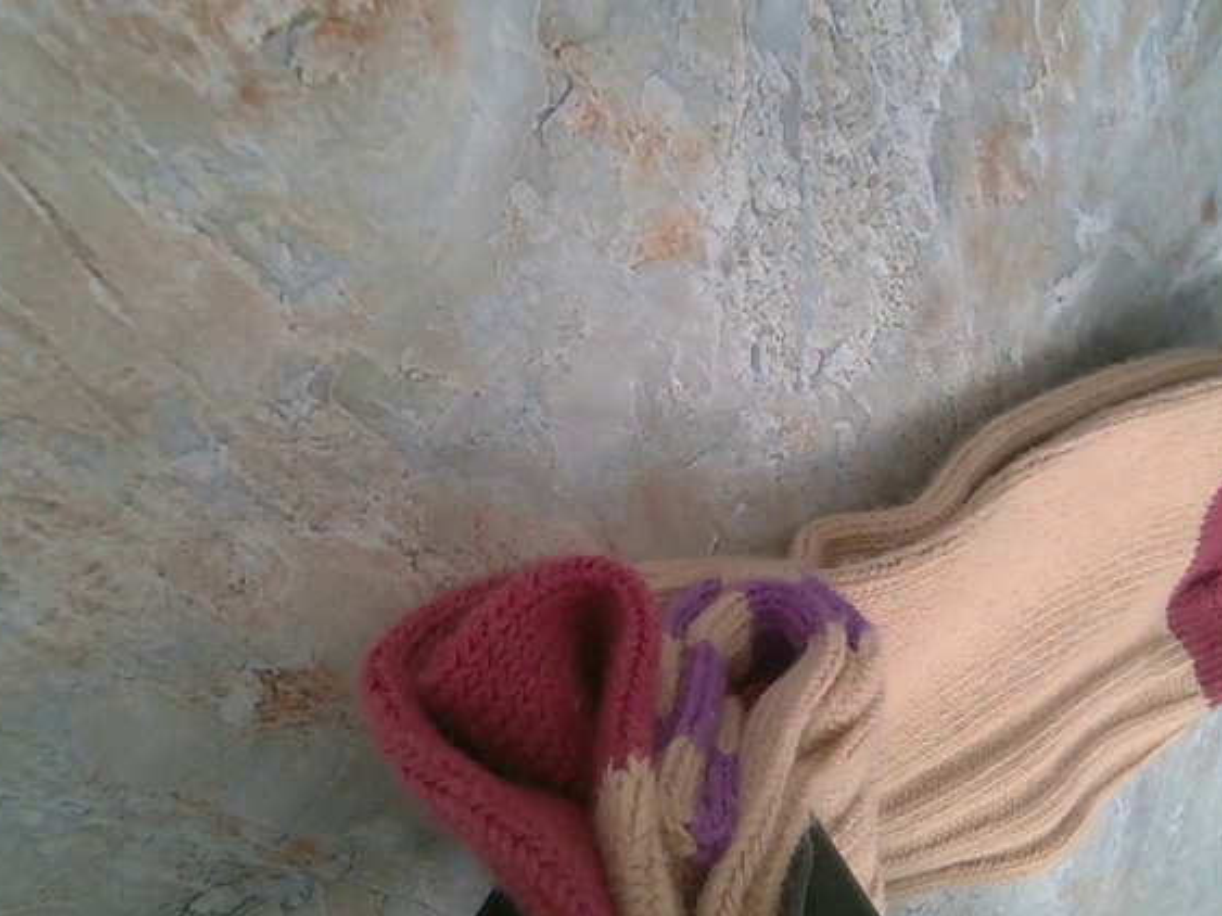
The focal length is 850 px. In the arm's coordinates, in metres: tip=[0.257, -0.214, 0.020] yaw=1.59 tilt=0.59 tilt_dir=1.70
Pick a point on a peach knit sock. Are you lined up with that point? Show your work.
Peach knit sock: at (1088, 587)
Where the gripper would land: (604, 747)
Offset right in the image ≈ 0.081 m
Offset up in the image ≈ 0.003 m
Image right, in the arm's axes = (cos(yaw), sin(yaw)) = (cos(1.59), sin(1.59)) = (-0.019, 1.000)
Image up, in the arm's axes = (-sin(yaw), cos(yaw)) = (-1.000, -0.019)
Move = offset right × image right + offset up × image up = 0.081 × (-0.019, 1.000) + 0.003 × (-1.000, -0.019) = (-0.005, 0.081) m
Target = tip + move = (0.257, -0.214) + (-0.005, 0.081) = (0.252, -0.133) m
Length of the move = √((-0.005)² + 0.081²) = 0.081 m
Lined up (within 0.02 m)? 0.081 ≥ 0.02, so no
